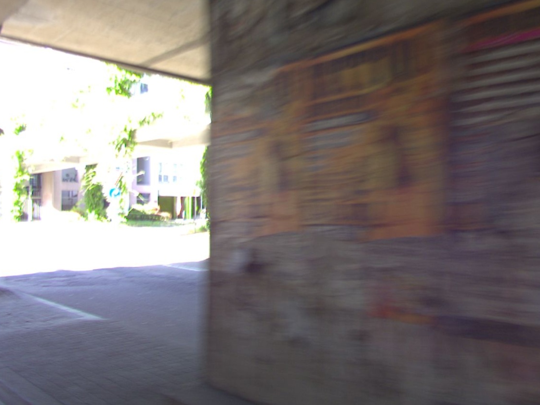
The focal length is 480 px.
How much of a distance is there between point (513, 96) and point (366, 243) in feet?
48.5

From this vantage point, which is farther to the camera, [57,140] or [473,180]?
[57,140]

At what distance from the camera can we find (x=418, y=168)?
1987 millimetres

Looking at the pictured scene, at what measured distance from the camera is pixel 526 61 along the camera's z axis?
66.5 inches

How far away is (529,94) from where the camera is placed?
1.67 metres

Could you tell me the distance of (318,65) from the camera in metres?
2.39

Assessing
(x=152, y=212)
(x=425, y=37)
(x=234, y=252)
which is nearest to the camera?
(x=425, y=37)

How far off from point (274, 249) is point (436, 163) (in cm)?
1218

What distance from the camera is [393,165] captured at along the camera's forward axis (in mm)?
2028

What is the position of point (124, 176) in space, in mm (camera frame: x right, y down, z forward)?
(-6852, -1204, 23109)

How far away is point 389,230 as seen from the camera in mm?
1985

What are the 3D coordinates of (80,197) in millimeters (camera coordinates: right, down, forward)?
(-17155, -453, 44826)

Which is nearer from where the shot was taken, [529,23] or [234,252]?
[529,23]

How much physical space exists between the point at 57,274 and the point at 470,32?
38.1 ft

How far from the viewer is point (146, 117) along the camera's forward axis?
20.9 m

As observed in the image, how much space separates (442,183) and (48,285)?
9836 millimetres

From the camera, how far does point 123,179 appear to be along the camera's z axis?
75.8 feet

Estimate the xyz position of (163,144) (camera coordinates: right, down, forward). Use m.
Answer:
(-5.89, -3.16, 27.18)

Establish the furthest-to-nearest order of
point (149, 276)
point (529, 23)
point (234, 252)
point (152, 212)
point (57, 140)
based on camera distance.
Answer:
point (152, 212), point (57, 140), point (234, 252), point (149, 276), point (529, 23)

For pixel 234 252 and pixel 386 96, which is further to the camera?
pixel 234 252

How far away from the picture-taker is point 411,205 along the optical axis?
198cm

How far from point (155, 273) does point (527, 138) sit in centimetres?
1094

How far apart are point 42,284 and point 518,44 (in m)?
10.3
